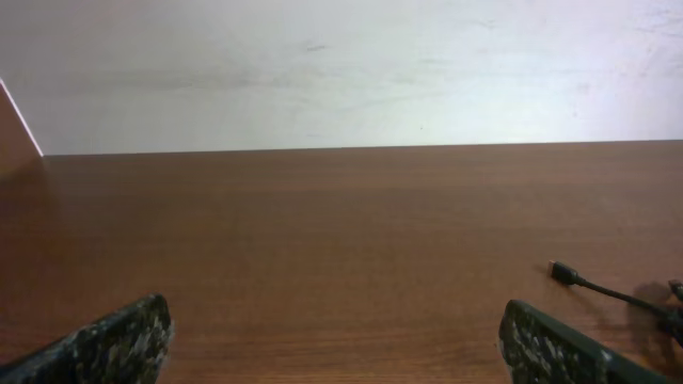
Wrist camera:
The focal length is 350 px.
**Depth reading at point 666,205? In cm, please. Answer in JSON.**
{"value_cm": 44}

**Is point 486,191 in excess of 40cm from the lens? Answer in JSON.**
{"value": true}

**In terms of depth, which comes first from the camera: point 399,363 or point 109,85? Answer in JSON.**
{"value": "point 399,363"}

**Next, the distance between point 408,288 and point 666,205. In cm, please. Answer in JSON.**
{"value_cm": 37}

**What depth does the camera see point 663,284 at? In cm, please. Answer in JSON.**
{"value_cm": 32}

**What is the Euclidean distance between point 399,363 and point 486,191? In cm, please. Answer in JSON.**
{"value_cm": 30}

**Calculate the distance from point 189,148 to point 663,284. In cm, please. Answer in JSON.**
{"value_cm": 68}

